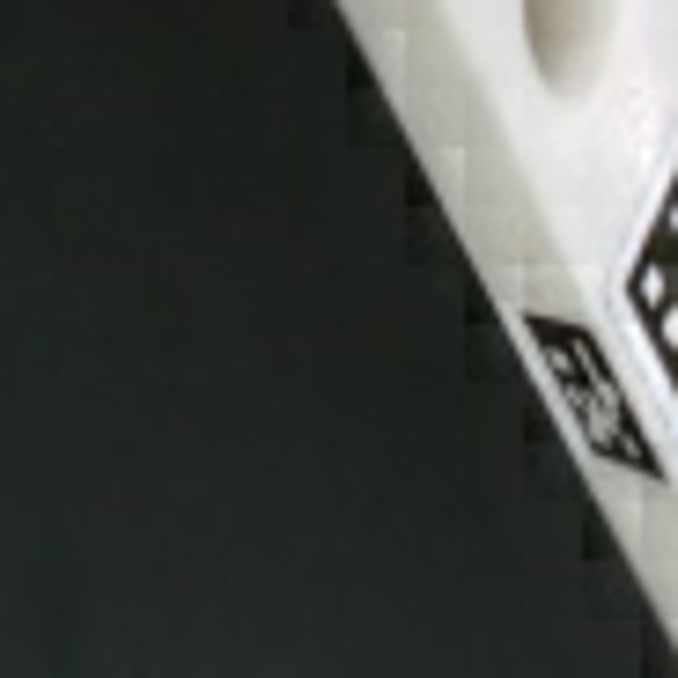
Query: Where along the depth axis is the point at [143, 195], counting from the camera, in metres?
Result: 0.168 m
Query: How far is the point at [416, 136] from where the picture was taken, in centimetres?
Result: 18.0 cm
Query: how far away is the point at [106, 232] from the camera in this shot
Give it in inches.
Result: 6.5 in
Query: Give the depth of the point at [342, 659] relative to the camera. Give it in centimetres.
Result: 18.3 cm
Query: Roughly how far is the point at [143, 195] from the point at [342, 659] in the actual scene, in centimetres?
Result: 5.1 cm
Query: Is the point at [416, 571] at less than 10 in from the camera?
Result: yes
